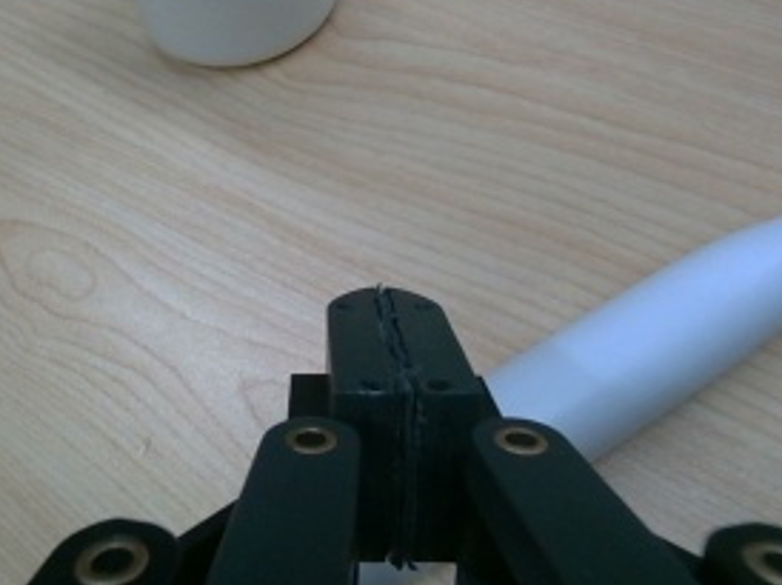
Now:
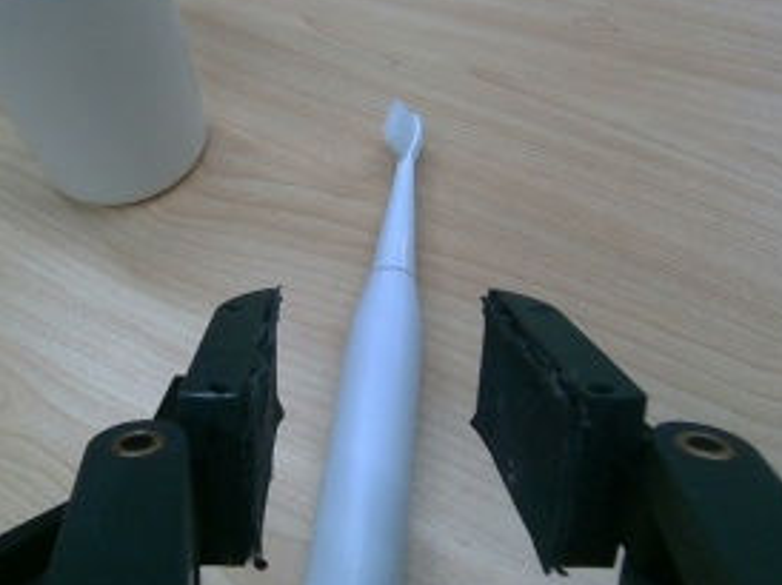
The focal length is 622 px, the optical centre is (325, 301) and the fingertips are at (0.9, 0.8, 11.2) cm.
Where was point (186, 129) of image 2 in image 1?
out of view
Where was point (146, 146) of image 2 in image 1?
[271, 5]
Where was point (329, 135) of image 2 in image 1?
out of view
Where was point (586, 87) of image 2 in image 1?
out of view
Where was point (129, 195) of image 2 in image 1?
[244, 56]
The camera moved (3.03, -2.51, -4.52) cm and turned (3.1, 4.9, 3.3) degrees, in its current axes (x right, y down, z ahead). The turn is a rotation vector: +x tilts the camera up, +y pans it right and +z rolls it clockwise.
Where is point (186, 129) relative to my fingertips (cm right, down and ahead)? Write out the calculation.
Same point in image 1: out of view, so can't triangulate
Estimated depth ≈ 24.5 cm
Right of the camera = (x - centre x) * depth / focal length = (186 - 325) * 24.5 / 622 = -5.5 cm
Down from the camera = (y - centre y) * depth / focal length = (129 - 301) * 24.5 / 622 = -6.8 cm
From the fingertips = (right, down, depth) - fingertips = (-5.5, -6.8, 24.5) - (0.9, 0.8, 11.2) = (-6.4, -7.6, 13.3) cm
Between the fingers? no
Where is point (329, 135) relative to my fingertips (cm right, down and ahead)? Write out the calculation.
Same point in image 1: out of view, so can't triangulate
Estimated depth ≈ 26.6 cm
Right of the camera = (x - centre x) * depth / focal length = (329 - 325) * 26.6 / 622 = 0.2 cm
Down from the camera = (y - centre y) * depth / focal length = (135 - 301) * 26.6 / 622 = -7.1 cm
From the fingertips = (right, down, depth) - fingertips = (0.2, -7.1, 26.6) - (0.9, 0.8, 11.2) = (-0.7, -7.9, 15.4) cm
Between the fingers? no
